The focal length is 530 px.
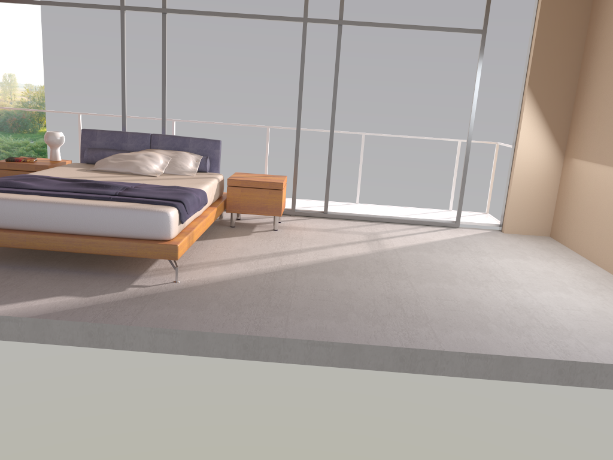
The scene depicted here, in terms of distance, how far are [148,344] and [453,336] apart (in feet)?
6.60

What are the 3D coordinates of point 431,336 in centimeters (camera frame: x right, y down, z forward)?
(83, 71, 353)

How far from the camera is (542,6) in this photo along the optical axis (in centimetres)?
612

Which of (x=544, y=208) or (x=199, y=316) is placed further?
(x=544, y=208)

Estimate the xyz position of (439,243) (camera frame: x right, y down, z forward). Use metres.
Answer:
(1.51, 0.15, 6.01)

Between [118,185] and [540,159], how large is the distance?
4924mm

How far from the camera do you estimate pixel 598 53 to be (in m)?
5.87

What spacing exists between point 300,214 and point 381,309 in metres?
3.12

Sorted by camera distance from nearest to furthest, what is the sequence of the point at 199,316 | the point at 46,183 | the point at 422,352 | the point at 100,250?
the point at 422,352
the point at 199,316
the point at 100,250
the point at 46,183

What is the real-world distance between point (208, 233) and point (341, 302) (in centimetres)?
224

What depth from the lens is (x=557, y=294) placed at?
4.55 m

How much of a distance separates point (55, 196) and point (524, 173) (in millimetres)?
5263

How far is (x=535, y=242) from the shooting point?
637 centimetres

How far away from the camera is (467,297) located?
4332mm

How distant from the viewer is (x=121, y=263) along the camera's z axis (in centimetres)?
458

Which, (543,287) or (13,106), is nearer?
(543,287)

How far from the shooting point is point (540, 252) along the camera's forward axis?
5.93m

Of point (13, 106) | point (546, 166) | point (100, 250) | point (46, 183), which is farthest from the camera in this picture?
point (13, 106)

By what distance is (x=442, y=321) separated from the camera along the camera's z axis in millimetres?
3806

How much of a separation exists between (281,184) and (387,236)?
4.50 ft

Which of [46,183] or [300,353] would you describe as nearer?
[300,353]

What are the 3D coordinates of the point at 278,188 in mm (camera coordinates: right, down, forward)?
(-316, -456, 5908)

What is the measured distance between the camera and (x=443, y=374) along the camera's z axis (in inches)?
133
